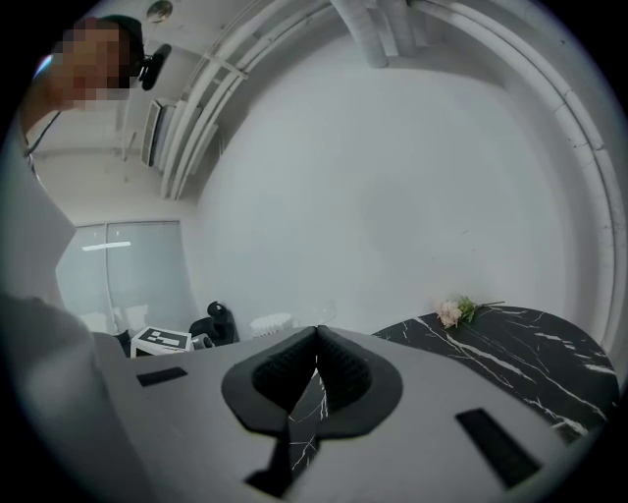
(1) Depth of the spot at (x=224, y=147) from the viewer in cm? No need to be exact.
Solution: 135
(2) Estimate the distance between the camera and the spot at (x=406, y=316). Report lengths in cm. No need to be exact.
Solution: 60
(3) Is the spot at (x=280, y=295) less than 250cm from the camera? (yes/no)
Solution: yes
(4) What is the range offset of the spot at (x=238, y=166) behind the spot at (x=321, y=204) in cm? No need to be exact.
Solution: 41
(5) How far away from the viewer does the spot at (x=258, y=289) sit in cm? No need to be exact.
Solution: 116
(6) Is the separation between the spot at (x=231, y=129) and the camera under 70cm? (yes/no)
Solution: no
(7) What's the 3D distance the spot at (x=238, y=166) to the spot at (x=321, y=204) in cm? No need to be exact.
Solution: 102
